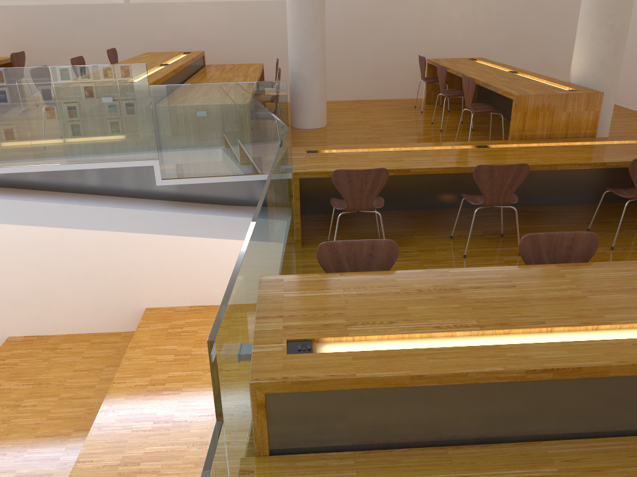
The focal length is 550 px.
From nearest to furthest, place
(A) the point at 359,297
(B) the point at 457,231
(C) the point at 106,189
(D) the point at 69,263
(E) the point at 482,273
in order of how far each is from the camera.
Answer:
(A) the point at 359,297 → (E) the point at 482,273 → (B) the point at 457,231 → (C) the point at 106,189 → (D) the point at 69,263

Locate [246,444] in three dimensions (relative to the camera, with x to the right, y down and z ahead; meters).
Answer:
(-0.30, 0.86, 2.30)

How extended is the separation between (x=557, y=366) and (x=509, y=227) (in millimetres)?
2839

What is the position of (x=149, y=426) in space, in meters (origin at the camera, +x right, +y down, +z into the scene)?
(-2.06, 2.30, 6.74)

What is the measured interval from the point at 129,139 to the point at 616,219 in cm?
411

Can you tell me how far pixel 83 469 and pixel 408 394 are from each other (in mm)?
5564

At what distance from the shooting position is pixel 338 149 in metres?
4.57

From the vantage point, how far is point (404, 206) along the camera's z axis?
491 cm

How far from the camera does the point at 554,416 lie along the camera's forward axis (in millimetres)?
1928

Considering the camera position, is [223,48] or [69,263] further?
[69,263]

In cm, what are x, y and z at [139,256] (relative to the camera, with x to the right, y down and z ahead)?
(-292, 29, 899)

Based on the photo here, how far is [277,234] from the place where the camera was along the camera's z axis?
3.64m

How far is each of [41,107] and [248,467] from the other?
11.8 feet

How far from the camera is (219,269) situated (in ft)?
30.1

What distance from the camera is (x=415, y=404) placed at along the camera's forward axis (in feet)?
6.14

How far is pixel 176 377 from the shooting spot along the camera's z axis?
25.0ft

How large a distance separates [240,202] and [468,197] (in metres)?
2.08

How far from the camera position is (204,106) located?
447cm

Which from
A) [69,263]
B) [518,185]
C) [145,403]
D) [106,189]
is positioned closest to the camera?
[518,185]

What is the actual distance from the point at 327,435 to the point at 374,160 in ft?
8.80

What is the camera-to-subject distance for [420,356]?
74.9 inches

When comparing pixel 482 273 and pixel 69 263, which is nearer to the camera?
pixel 482 273

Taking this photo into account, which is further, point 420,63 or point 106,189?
point 420,63
